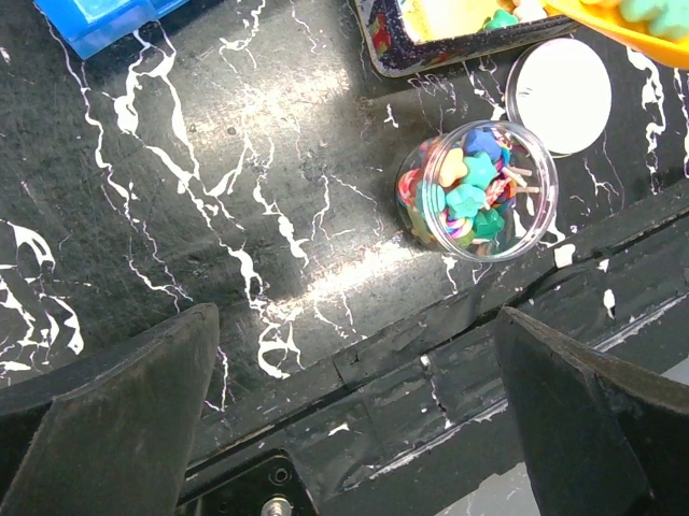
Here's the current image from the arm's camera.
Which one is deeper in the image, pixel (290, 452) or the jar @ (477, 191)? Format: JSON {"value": "pixel (290, 452)"}
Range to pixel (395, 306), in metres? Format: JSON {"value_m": 0.321}
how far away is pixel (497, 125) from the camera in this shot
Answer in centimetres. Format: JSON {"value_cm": 26.9}
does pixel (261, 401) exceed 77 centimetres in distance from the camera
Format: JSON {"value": false}
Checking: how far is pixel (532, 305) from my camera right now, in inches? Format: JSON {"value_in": 14.0}
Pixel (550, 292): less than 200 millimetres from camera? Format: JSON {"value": false}
